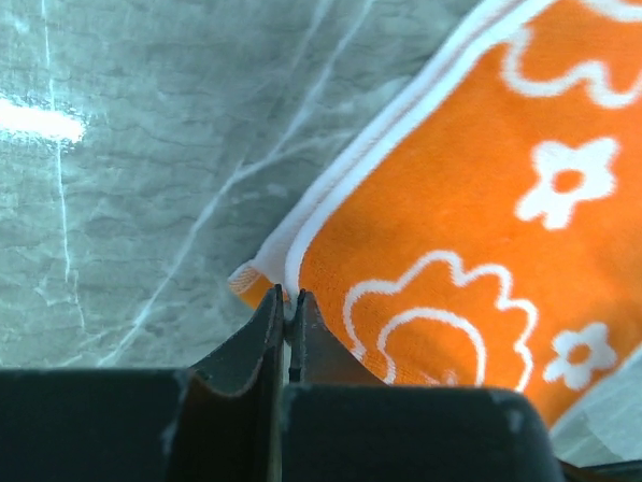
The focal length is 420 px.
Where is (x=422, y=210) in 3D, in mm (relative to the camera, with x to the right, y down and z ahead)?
(44, -13, 185)

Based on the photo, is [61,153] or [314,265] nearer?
[61,153]

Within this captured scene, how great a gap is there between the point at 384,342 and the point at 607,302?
154 millimetres

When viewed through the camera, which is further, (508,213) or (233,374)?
(508,213)

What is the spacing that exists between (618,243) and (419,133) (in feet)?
0.490

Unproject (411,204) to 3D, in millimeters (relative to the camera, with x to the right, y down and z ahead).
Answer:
(39, -15, 182)

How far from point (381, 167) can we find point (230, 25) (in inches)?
2.97

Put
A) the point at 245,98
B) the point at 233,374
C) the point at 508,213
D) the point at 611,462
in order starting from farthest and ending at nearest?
1. the point at 611,462
2. the point at 508,213
3. the point at 245,98
4. the point at 233,374

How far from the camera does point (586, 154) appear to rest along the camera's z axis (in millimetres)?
197

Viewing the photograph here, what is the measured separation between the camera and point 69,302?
157mm

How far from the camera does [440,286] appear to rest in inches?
8.24

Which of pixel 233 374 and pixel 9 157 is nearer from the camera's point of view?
pixel 233 374

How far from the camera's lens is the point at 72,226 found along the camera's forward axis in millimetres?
144

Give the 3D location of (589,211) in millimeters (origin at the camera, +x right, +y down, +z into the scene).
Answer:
(137, -15, 216)

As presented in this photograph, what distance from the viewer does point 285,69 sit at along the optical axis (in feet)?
0.466

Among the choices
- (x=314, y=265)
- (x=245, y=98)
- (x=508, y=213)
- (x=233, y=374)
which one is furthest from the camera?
(x=508, y=213)

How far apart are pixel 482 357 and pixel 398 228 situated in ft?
0.368

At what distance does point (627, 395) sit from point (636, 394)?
0.45 inches

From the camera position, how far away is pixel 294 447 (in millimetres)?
30

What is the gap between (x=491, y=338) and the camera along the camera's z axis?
9.48 inches

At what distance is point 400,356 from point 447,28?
15.3 centimetres

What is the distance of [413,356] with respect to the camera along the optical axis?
0.223 meters

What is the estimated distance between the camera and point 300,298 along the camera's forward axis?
0.434ft
